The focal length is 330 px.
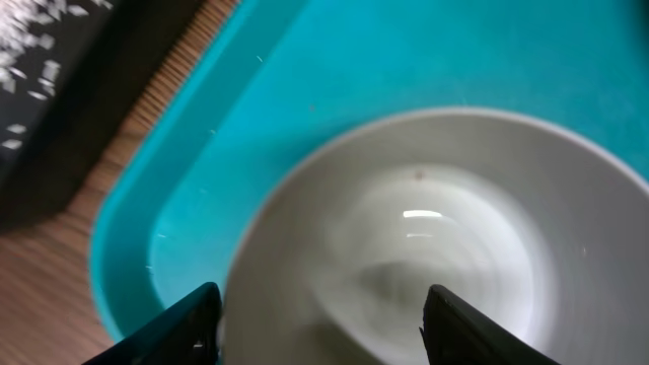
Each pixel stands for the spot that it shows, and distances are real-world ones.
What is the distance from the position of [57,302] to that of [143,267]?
1.92 inches

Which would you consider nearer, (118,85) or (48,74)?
(118,85)

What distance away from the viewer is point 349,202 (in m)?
0.123

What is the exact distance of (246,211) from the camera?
0.137m

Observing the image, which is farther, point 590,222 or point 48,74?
point 48,74

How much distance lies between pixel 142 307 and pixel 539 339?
0.153m

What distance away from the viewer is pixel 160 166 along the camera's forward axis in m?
0.129

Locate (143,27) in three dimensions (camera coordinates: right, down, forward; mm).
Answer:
(-65, -56, 118)

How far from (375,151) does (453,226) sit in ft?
0.130

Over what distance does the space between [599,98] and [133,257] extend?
0.196m

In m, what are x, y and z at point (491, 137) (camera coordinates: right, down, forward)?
(0.062, -0.016, 0.119)

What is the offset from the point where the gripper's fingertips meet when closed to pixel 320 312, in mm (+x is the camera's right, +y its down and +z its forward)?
(0, 15, 29)

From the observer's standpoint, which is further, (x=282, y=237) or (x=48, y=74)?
(x=48, y=74)

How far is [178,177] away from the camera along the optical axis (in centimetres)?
13.7

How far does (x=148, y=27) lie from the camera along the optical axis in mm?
121

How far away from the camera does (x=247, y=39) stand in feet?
0.417

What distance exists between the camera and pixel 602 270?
4.45 inches

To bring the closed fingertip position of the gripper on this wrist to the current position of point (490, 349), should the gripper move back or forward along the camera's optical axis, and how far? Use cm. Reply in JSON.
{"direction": "back", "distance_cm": 3.5}

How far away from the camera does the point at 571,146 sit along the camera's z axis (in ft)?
0.386

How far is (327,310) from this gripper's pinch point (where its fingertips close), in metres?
0.032

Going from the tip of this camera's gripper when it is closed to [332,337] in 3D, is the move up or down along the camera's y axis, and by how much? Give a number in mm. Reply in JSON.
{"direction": "down", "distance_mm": 24}

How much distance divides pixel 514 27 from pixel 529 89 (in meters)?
0.025

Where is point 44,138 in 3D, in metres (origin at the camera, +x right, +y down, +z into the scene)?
(-0.093, -0.014, 0.110)

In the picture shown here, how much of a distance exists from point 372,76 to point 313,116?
0.029 m

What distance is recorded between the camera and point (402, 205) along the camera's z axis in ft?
0.397
